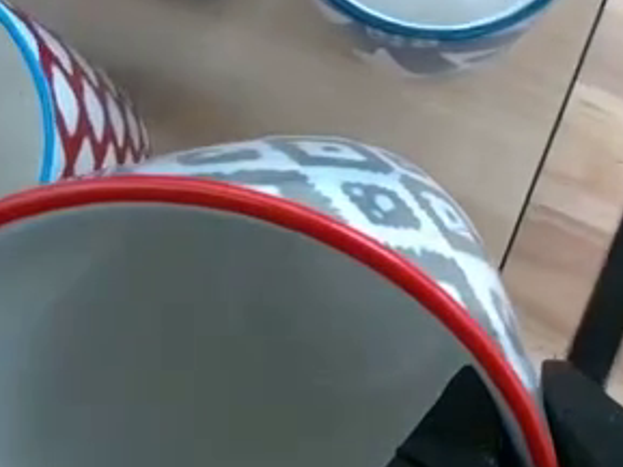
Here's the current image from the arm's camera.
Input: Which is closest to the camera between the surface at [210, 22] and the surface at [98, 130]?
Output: the surface at [98, 130]
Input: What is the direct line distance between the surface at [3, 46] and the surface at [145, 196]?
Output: 126 millimeters
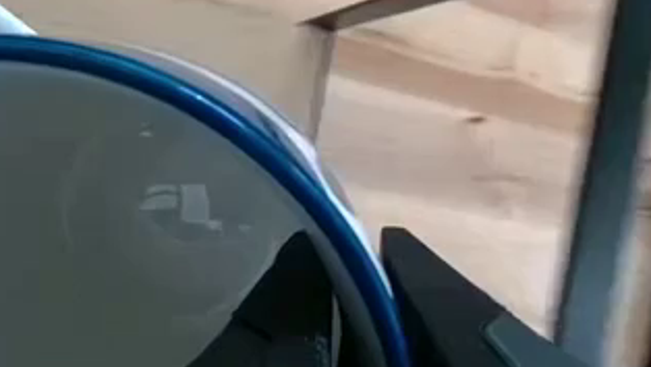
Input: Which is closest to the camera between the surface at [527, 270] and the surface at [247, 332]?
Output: the surface at [247, 332]
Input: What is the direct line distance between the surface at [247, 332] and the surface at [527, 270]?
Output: 270 millimeters
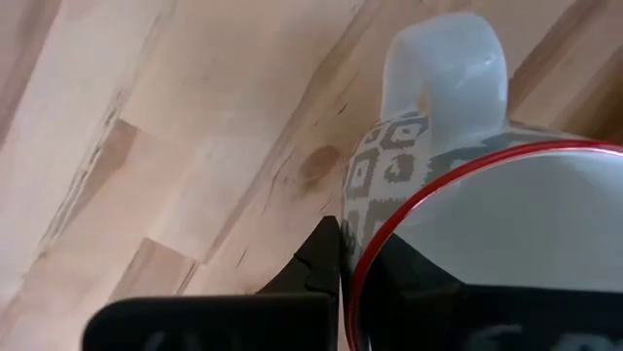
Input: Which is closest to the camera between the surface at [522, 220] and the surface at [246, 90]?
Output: the surface at [522, 220]
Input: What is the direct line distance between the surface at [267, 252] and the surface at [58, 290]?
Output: 141 millimeters
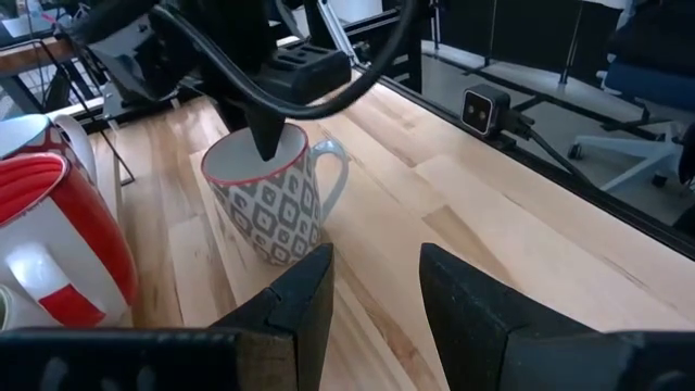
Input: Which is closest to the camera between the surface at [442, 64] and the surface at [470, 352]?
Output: the surface at [470, 352]
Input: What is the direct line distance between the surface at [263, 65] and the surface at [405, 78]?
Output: 658 millimeters
